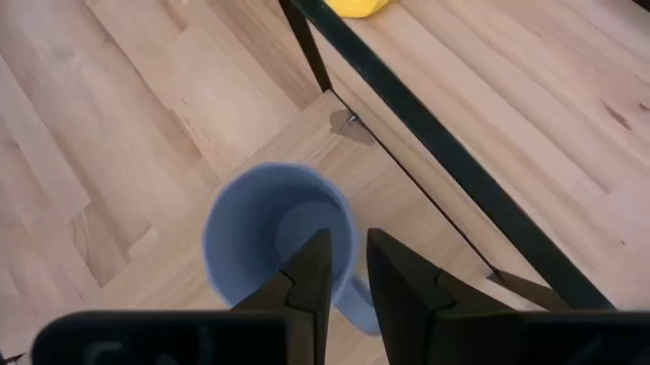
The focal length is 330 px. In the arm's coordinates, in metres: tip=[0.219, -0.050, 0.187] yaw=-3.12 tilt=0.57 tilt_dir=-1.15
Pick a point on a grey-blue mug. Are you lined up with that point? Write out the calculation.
Grey-blue mug: pixel (280, 202)
Spot straight below the gripper: (388, 239)
Error right in the image ≈ -0.074 m
Error up in the image ≈ 0.028 m
Image right, in the arm's axes = (cos(yaw), sin(yaw)) = (cos(-3.12), sin(-3.12)) = (-1.000, -0.022)
Image up, in the arm's axes = (-sin(yaw), cos(yaw)) = (0.022, -1.000)
Move = error right × image right + error up × image up = -0.074 × (-1.000, -0.022) + 0.028 × (0.022, -1.000) = (0.075, -0.026) m
Target = tip + move = (0.219, -0.050) + (0.075, -0.026) = (0.294, -0.076) m
Length of the move = √(0.075² + (-0.026)²) = 0.079 m
Lined up (within 0.02 m)? 0.079 ≥ 0.02, so no
